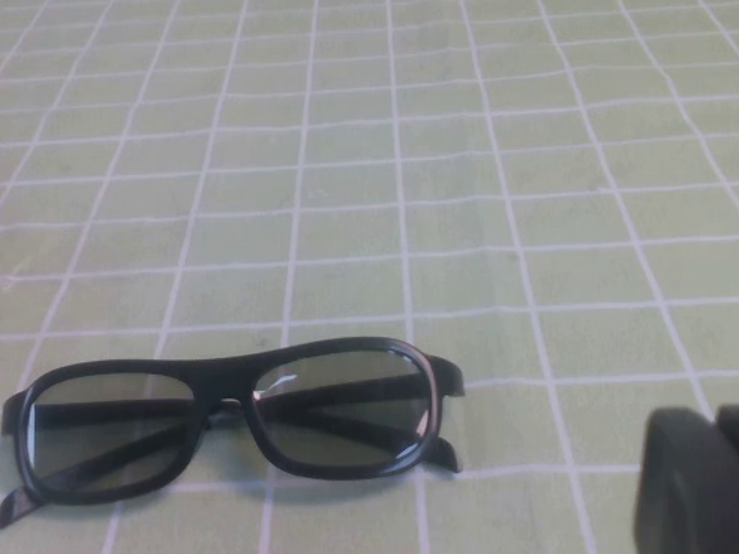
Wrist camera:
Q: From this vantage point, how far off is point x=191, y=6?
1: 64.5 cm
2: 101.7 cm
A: 1
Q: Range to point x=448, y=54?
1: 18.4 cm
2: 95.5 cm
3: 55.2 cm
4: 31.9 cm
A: 3
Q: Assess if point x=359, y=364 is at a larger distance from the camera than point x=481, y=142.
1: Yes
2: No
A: 2
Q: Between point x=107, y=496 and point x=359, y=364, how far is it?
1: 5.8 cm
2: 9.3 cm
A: 2
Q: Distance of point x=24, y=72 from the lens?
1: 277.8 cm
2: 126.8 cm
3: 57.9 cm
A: 3
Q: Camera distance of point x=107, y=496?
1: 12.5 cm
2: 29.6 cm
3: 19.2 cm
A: 2
